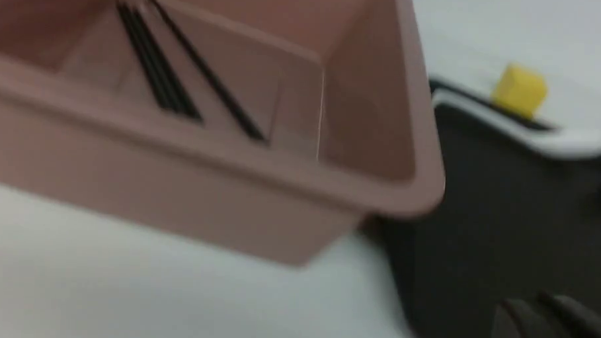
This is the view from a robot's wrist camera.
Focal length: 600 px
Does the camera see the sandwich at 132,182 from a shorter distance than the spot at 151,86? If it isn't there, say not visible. not visible
